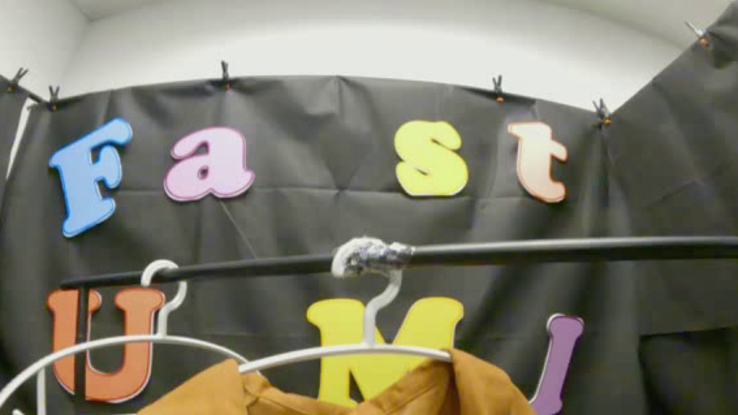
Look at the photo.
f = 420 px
Prompt: What depth would a depth sensor at the camera report for the black rail @ (x=590, y=250)?
Response: About 8.5 in

Prompt: Quick one: depth of the spot at pixel (x=219, y=318)?
Response: About 27.6 in

Prompt: does the camera sit more than 30 in from the spot at pixel (x=461, y=115)
Answer yes or no.
Response: Yes

Prompt: Camera distance of the spot at pixel (x=8, y=323)?
Response: About 23.8 in

Prompt: Where along the depth axis is the spot at pixel (x=25, y=210), counting from the camera?
Response: About 29.0 in

Prompt: the depth at the spot at pixel (x=380, y=48)?
Response: About 61.9 in

